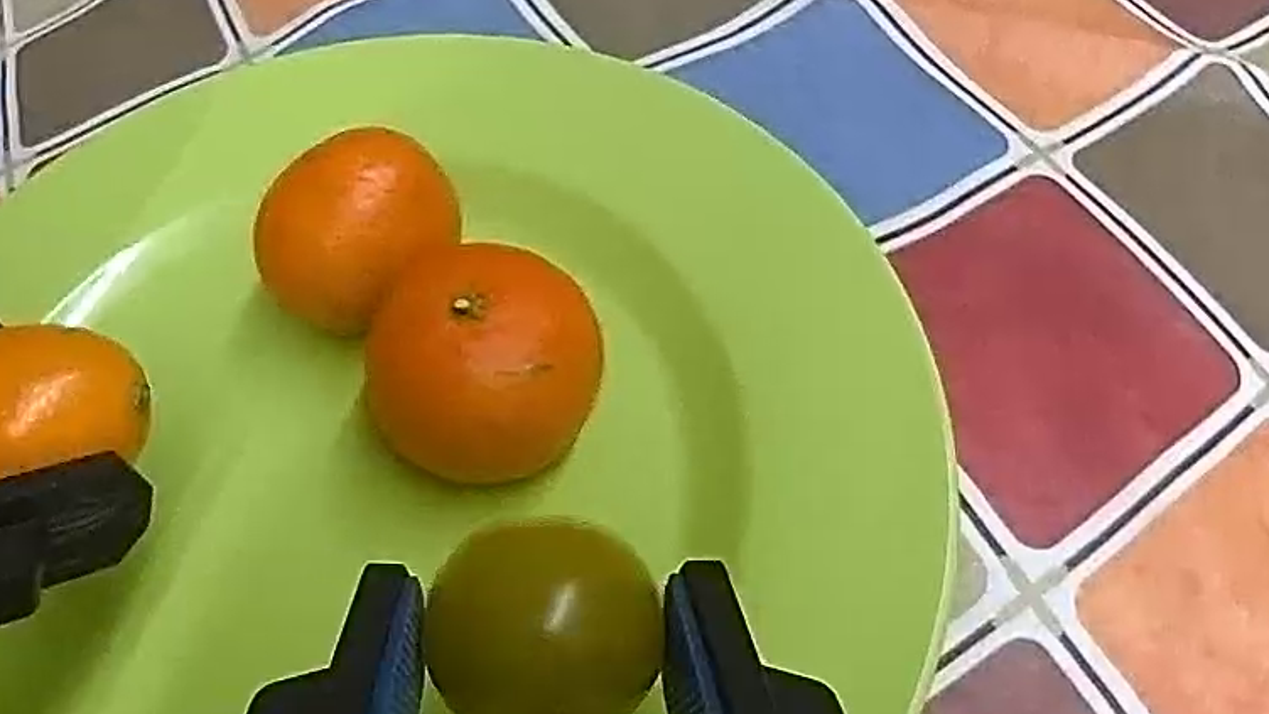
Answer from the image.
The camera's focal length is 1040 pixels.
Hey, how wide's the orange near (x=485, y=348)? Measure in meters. 0.039 m
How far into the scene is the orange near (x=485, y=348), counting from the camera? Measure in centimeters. 16.3 cm
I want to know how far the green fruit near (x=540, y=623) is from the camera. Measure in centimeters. 10.5 cm
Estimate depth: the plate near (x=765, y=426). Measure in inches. 6.7 in
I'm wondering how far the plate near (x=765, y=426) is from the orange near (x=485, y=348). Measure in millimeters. 48 mm
